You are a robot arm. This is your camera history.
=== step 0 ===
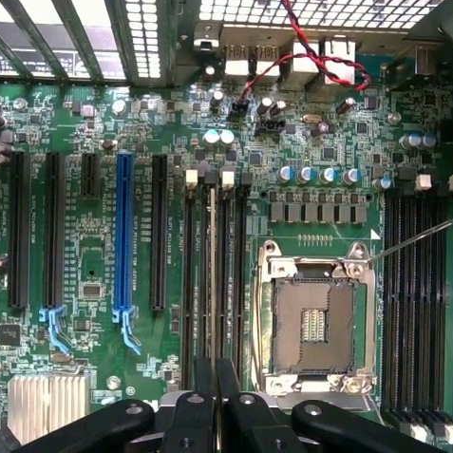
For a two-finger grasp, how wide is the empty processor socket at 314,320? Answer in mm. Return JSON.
{"estimate_mm": 49}
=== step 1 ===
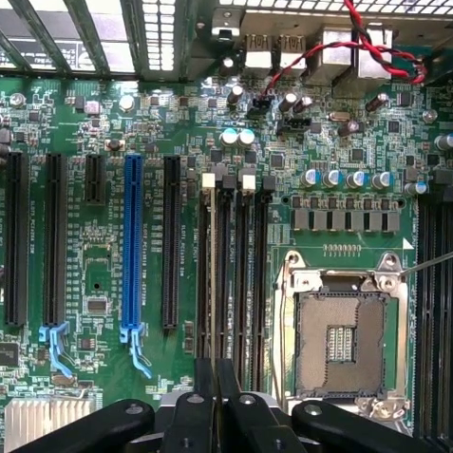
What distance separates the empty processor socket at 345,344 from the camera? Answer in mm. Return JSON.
{"estimate_mm": 210}
